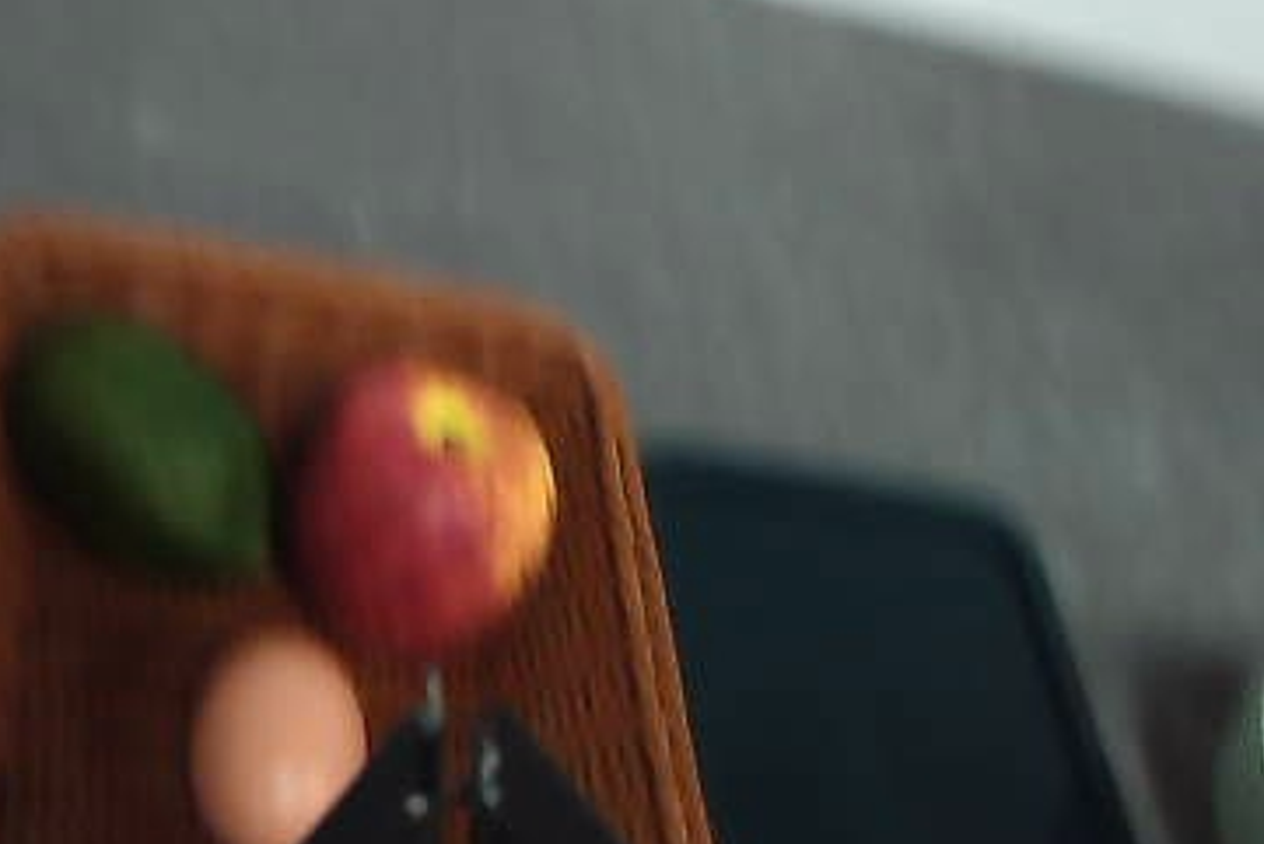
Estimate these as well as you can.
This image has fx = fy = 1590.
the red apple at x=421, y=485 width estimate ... 3 in
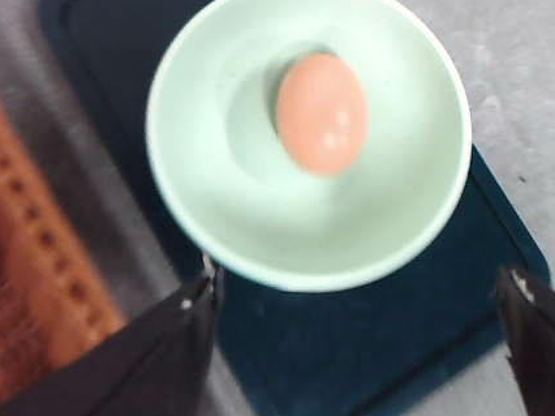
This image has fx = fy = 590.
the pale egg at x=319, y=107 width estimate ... 2 in
